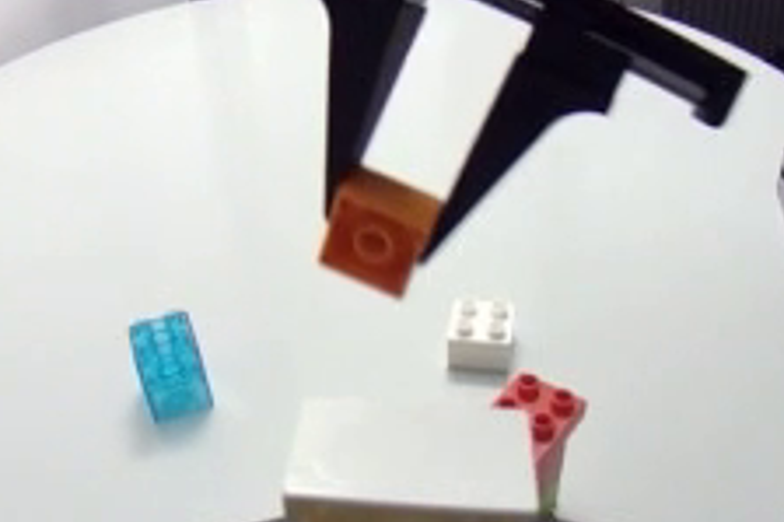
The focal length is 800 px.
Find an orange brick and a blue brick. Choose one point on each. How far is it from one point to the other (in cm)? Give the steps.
Orange brick: pixel (379, 211), depth: about 24.1 cm
Blue brick: pixel (169, 362), depth: about 36.3 cm
Gap in the image plane: about 11.5 cm
Depth gap = 36.3 - 24.1 = 12.2 cm
Straight-line distance = sqrt(gap in the image plane^2 + depth gap^2) = sqrt(11.5^2 + 12.2^2) = 16.8 cm
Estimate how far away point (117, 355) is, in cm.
42.0
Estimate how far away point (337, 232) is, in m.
0.25
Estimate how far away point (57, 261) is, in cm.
50.1
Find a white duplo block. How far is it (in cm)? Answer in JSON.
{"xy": [411, 485], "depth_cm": 9.9}
